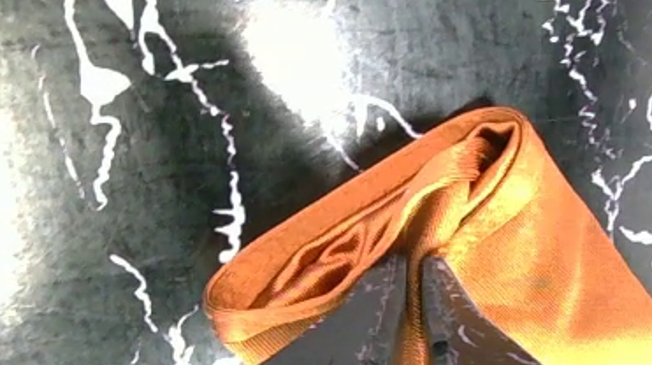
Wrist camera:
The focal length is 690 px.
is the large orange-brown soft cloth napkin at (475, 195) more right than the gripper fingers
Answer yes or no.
yes
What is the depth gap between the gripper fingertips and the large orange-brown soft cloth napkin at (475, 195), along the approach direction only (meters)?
about 0.016 meters
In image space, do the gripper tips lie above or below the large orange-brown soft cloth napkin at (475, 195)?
below
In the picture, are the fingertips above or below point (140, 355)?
above
